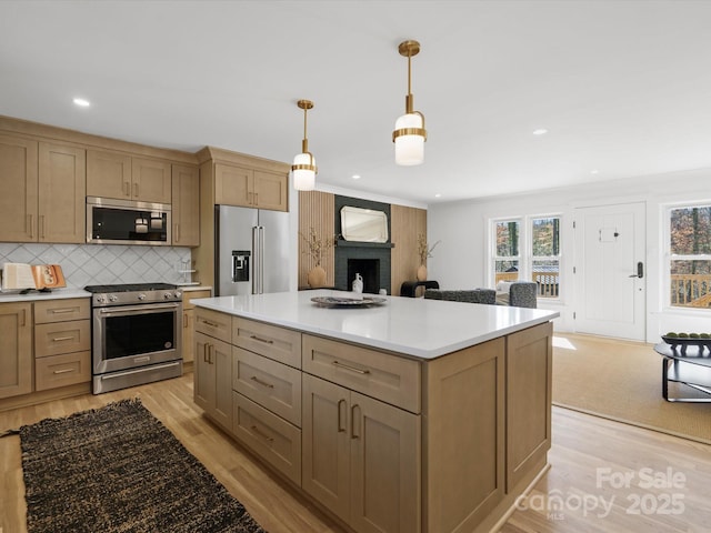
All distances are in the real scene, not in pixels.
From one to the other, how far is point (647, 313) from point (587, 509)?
4.69 m

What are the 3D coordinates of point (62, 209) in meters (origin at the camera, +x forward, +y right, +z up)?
(3.30, -2.68, 0.52)

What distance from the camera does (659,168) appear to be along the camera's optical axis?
462 cm

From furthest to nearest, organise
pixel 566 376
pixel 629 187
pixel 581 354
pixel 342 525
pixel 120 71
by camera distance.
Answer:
pixel 629 187 → pixel 581 354 → pixel 566 376 → pixel 120 71 → pixel 342 525

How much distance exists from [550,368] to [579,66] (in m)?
1.83

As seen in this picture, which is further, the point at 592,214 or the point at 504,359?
the point at 592,214

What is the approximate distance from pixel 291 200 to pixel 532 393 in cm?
354

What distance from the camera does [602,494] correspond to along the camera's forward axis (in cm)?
182

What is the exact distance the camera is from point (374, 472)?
4.37 feet

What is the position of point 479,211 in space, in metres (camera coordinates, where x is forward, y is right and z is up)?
(7.05, 2.42, 1.08)

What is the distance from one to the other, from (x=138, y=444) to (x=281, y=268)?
2401mm

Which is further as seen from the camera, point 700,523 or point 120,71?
point 120,71

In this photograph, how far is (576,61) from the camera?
2170 mm

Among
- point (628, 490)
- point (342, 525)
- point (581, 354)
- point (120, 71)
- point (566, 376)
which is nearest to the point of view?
point (342, 525)

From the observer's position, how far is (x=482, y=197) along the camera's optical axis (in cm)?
677

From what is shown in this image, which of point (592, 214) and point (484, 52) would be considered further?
point (592, 214)

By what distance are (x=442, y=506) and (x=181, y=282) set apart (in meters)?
3.77

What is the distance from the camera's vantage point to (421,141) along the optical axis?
1.88 m

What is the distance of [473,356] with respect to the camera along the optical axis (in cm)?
137

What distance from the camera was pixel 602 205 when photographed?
5598mm

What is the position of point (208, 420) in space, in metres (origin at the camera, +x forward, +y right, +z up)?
(2.63, -1.07, -1.12)

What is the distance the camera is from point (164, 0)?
1673 mm

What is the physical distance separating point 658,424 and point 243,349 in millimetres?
2905
